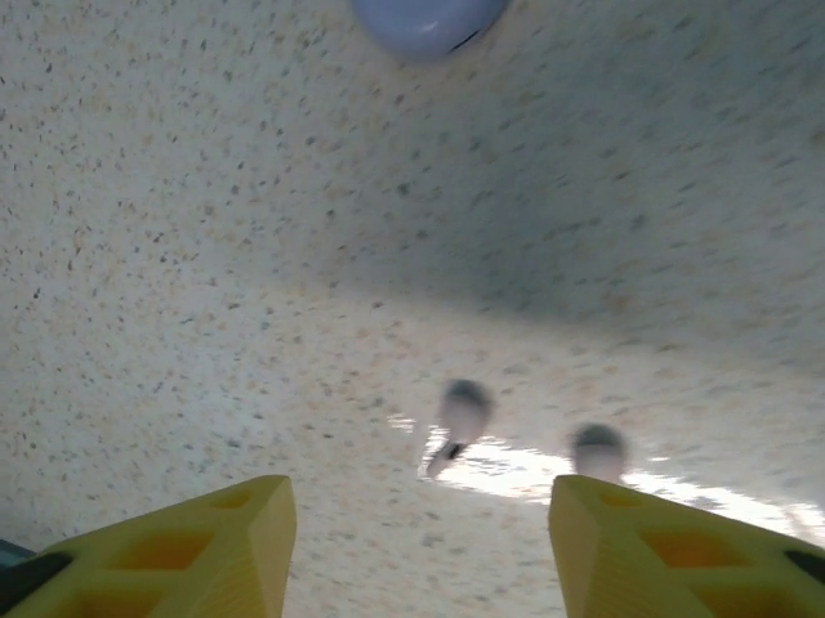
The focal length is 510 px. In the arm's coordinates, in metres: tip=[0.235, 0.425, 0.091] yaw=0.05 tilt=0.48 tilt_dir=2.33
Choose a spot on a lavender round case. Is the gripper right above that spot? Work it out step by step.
Lavender round case: pixel (426, 19)
Spot straight below the gripper: (497, 396)
Gap right in the picture ≈ -0.016 m
Gap up in the picture ≈ 0.112 m
Picture right, in the arm's axes = (cos(yaw), sin(yaw)) = (cos(0.05), sin(0.05)) = (0.999, 0.050)
Picture up, in the arm's axes = (-sin(yaw), cos(yaw)) = (-0.050, 0.999)
Move = gap right × picture right + gap up × picture up = -0.016 × (0.999, 0.050) + 0.112 × (-0.050, 0.999) = (-0.022, 0.111) m
Target = tip + move = (0.235, 0.425) + (-0.022, 0.111) = (0.213, 0.536) m
Distance to move = √((-0.022)² + 0.111²) = 0.113 m
Lined up (within 0.02 m)? 0.113 ≥ 0.02, so no
